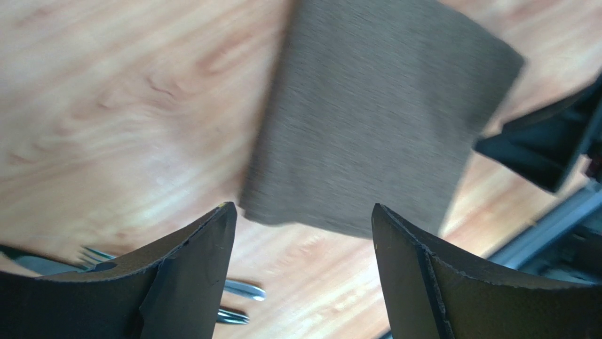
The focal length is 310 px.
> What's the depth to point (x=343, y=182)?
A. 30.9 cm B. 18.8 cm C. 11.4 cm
A
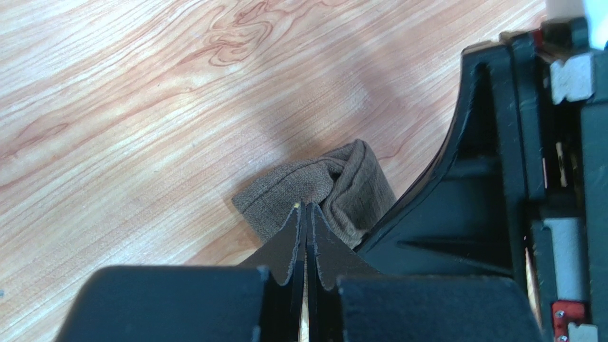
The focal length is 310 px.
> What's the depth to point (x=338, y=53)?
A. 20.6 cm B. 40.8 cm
A
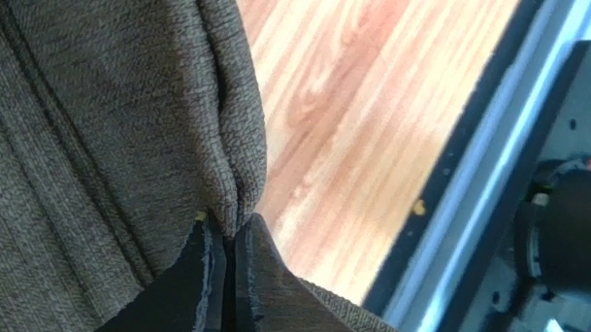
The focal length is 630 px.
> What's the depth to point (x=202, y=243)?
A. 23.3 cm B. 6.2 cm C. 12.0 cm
C
